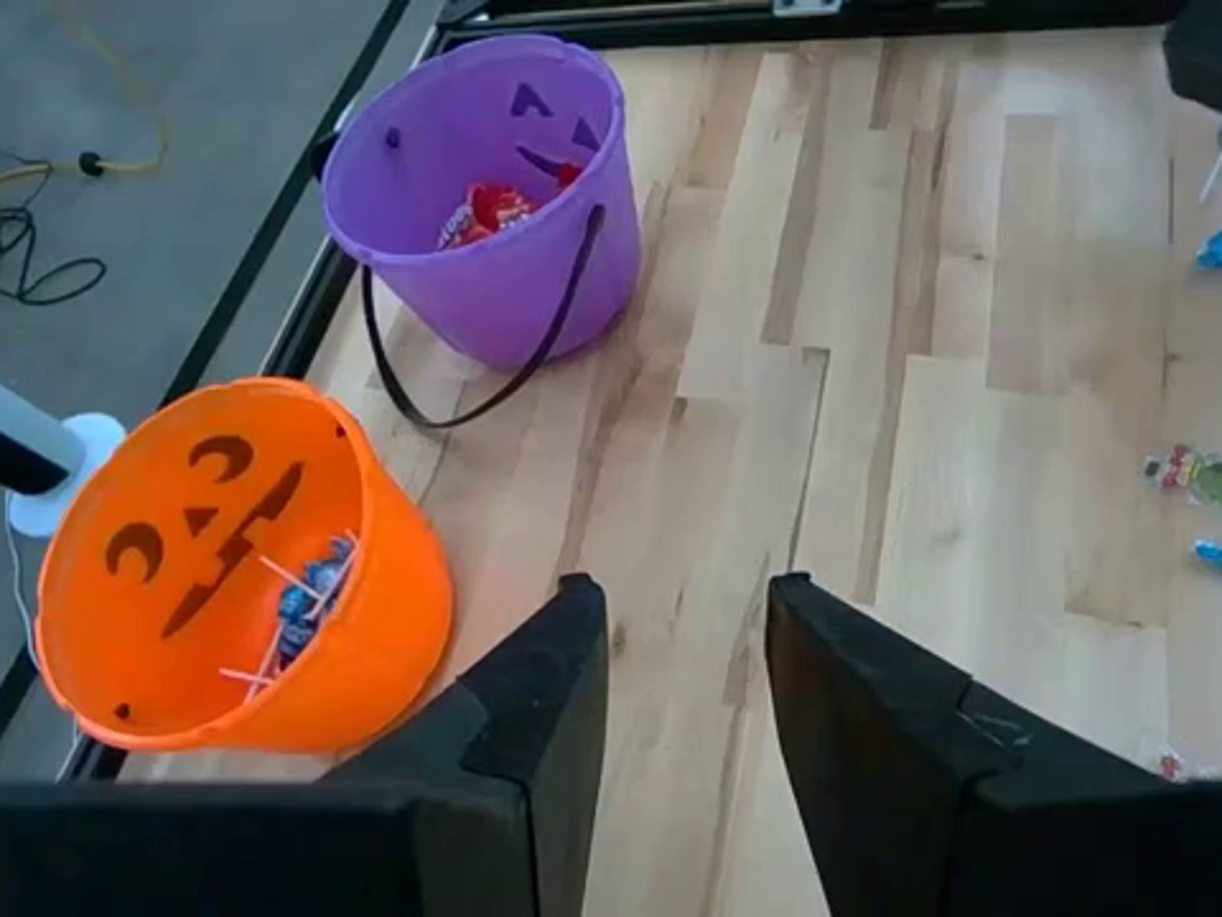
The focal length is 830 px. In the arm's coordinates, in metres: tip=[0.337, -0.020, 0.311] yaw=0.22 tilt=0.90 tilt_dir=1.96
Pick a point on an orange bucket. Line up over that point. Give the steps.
Orange bucket: at (240, 480)
Where the gripper would land: (784, 849)
Gap right in the picture ≈ -0.279 m
Gap up in the picture ≈ 0.191 m
Picture right, in the arm's axes = (cos(yaw), sin(yaw)) = (cos(0.22), sin(0.22)) = (0.976, 0.218)
Picture up, in the arm's axes = (-sin(yaw), cos(yaw)) = (-0.218, 0.976)
Move = gap right × picture right + gap up × picture up = -0.279 × (0.976, 0.218) + 0.191 × (-0.218, 0.976) = (-0.314, 0.126) m
Target = tip + move = (0.337, -0.020) + (-0.314, 0.126) = (0.023, 0.106) m
Distance to move = √((-0.314)² + 0.126²) = 0.338 m
Already lined up (within 0.02 m)? 0.338 ≥ 0.02, so no
